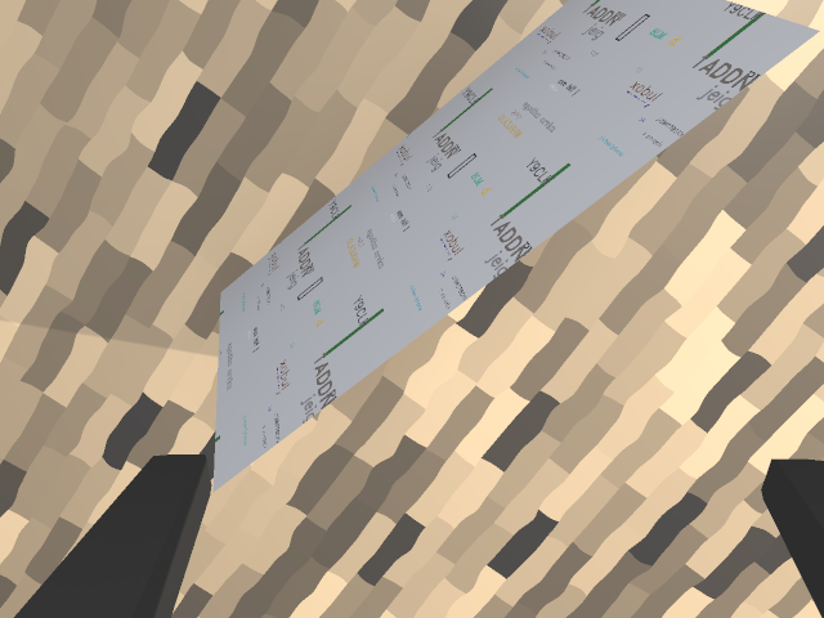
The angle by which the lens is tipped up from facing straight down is 16°.
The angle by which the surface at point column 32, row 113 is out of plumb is 90°.
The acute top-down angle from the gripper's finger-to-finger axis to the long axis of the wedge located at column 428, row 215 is 39°.
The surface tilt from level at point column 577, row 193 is 67°.
